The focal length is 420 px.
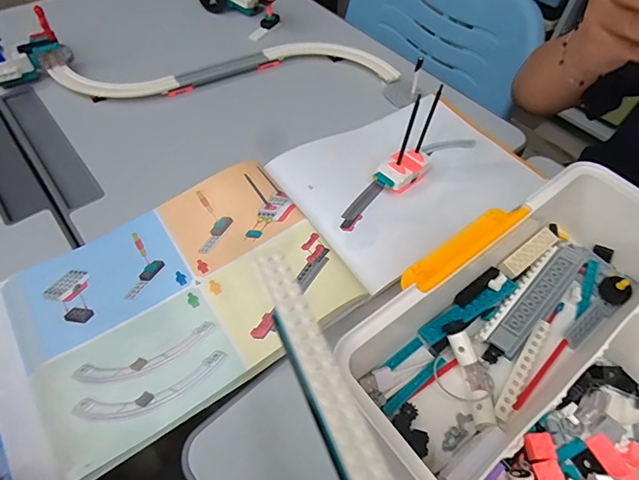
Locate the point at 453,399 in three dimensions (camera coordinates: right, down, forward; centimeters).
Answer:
(10.0, 11.9, 31.4)

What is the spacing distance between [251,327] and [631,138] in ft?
1.587

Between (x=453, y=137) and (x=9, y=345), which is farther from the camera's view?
(x=453, y=137)

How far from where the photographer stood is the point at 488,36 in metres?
0.675

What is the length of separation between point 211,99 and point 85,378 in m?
0.389

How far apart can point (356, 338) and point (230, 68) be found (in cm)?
43.7

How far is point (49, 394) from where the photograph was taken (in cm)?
30.6

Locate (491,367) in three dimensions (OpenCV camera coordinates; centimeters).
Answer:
(13.5, 10.0, 33.1)

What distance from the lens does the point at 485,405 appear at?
30.2cm

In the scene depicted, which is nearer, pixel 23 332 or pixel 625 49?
pixel 625 49

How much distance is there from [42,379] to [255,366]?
15.7cm

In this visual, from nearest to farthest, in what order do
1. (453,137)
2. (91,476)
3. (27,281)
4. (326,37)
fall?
(91,476), (27,281), (453,137), (326,37)

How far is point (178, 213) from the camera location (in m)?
0.400

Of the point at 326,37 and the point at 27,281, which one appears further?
the point at 326,37

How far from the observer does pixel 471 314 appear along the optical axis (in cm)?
34.3

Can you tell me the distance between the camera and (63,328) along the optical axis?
0.336 metres

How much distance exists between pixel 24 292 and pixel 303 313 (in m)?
0.284

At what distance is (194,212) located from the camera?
400 mm

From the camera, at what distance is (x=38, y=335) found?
33.1cm

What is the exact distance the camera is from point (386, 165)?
1.420 feet

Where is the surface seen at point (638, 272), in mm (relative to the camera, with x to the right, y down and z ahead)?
(282, 29, 373)

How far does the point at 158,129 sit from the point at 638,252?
21.72 inches

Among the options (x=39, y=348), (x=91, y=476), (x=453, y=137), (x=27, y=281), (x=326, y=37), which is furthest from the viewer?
(x=326, y=37)
